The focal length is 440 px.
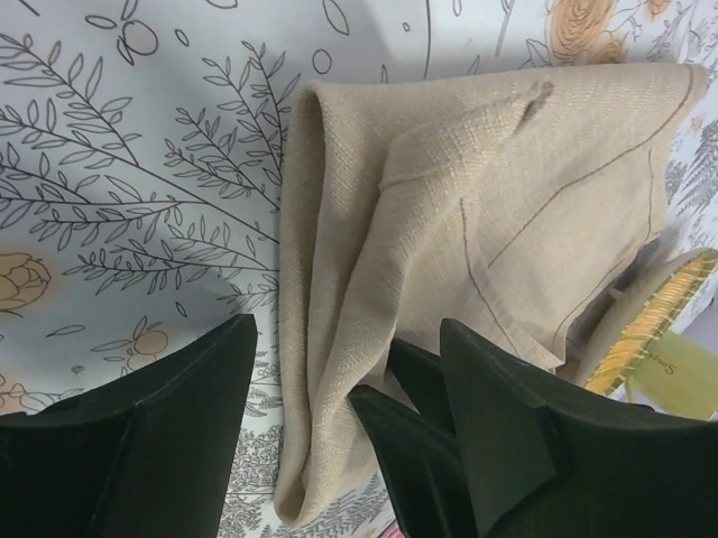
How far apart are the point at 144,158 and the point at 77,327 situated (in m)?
0.051

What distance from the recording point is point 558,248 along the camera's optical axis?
0.260m

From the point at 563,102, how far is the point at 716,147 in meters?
0.286

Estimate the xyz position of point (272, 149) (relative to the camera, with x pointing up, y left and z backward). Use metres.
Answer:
(0.035, 0.022, -0.123)

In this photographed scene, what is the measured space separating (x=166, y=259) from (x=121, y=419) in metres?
0.067

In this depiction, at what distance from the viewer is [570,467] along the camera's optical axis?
6.2 centimetres

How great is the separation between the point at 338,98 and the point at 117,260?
0.232 feet

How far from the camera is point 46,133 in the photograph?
0.299 ft

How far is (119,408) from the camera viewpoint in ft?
0.234

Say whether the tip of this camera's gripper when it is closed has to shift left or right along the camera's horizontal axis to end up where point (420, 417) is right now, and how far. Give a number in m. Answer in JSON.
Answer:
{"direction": "right", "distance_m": 0.030}

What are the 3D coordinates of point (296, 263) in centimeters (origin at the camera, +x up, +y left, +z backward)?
(0.3, 1.8, -14.6)

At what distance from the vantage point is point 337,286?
0.142 m

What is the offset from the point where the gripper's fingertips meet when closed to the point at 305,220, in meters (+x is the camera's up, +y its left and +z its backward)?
(0.034, 0.012, 0.014)

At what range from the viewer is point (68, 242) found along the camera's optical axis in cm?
10.6

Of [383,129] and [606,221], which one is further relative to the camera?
[606,221]

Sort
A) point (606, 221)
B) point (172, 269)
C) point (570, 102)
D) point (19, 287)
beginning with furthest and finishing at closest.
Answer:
point (606, 221), point (570, 102), point (172, 269), point (19, 287)

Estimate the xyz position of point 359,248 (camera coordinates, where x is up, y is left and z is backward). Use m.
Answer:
(0.008, -0.003, -0.134)

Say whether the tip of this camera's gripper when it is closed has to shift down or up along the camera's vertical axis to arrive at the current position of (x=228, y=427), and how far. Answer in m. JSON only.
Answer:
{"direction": "down", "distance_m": 0.024}

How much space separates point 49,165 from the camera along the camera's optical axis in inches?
3.72

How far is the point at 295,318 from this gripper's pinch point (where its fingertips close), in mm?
21

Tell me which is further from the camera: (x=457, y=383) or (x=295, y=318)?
(x=295, y=318)

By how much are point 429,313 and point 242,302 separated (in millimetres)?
97

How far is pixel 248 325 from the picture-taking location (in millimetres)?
141

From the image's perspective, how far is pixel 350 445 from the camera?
20.5cm

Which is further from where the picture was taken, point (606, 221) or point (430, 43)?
point (606, 221)

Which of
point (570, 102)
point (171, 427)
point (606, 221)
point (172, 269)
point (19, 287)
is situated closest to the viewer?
point (171, 427)

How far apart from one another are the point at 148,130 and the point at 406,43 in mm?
77
